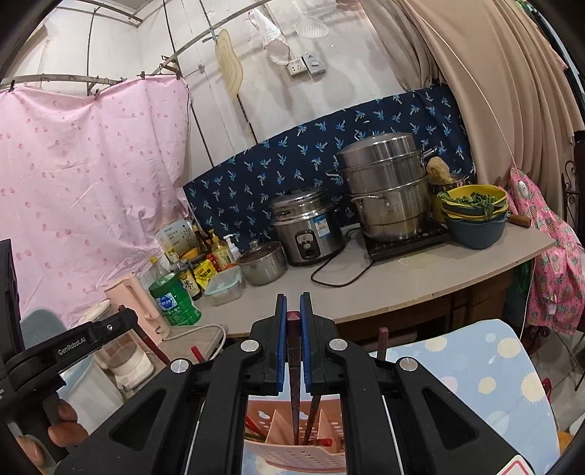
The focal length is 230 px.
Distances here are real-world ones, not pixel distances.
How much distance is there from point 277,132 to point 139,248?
838 mm

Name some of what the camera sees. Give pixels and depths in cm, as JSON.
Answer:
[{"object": "pink utensil holder", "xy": [288, 439], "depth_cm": 22.8}]

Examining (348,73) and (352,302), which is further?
(348,73)

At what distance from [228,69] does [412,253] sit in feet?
3.385

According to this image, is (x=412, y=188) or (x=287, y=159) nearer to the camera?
(x=412, y=188)

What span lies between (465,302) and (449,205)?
33.1 cm

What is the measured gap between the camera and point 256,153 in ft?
3.196

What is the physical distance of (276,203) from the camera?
2.627 feet

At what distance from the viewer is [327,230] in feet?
2.616

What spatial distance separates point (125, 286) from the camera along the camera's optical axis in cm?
53.8

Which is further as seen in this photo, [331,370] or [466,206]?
[466,206]

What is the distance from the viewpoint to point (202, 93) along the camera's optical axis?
3.238 feet

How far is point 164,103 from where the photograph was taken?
868 millimetres

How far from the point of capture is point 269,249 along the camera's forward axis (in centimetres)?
83.1

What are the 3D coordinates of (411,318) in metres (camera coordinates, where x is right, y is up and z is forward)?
(0.356, -0.222, 0.598)

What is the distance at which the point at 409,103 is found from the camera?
29.88 inches

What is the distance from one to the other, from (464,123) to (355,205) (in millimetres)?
641

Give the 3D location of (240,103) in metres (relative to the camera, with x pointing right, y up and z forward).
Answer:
(-0.277, 0.740, 0.991)
